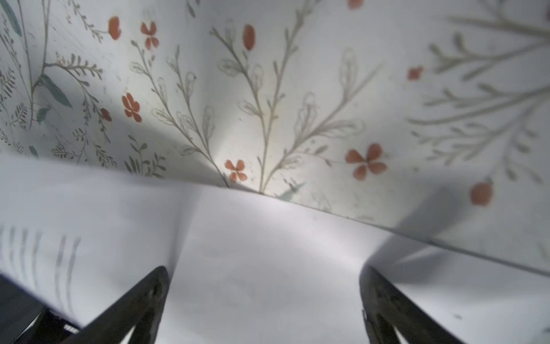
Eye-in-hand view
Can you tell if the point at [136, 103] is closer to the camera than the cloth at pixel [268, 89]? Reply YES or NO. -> NO
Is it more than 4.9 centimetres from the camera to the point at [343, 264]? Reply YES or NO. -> YES
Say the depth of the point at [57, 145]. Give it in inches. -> about 7.4 inches
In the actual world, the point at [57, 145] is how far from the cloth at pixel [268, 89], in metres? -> about 0.231 metres
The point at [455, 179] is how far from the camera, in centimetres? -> about 6.5 centimetres
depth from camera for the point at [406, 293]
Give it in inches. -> about 3.5 inches
